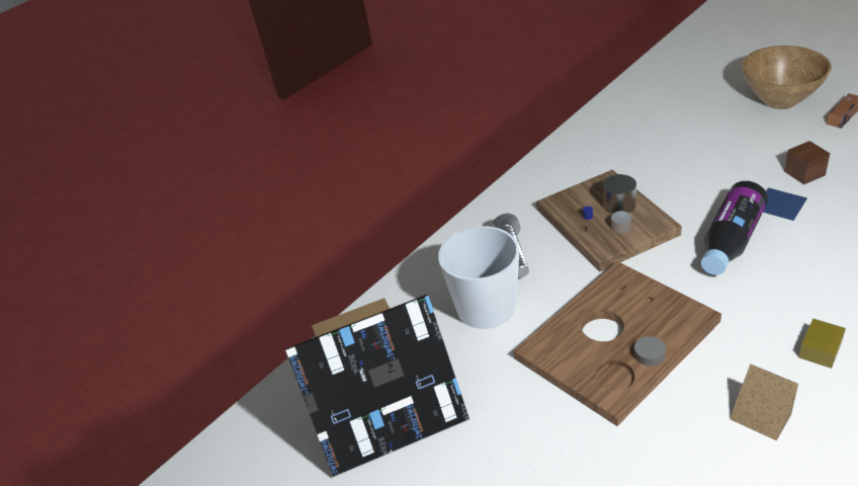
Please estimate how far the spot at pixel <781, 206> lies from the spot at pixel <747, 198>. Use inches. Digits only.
3.3
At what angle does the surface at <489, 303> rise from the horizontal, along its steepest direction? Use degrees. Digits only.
83
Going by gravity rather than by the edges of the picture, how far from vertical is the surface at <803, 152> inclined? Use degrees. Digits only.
89
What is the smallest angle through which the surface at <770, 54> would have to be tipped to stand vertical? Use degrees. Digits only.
20
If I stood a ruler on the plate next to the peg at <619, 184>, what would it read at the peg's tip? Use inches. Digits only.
1.4
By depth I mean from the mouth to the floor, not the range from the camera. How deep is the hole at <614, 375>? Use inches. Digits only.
0.3
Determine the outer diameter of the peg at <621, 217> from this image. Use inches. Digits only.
1.0
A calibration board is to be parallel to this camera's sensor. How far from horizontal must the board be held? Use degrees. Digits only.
50
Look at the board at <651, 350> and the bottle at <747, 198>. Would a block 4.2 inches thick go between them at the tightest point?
Nope
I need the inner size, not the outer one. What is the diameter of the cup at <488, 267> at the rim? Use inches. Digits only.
3.6
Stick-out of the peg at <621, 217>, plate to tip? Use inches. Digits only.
0.7
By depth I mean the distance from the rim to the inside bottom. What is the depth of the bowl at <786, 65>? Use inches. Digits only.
2.4
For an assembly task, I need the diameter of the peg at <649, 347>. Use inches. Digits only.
1.3
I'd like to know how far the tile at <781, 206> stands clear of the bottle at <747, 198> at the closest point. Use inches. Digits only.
0.2
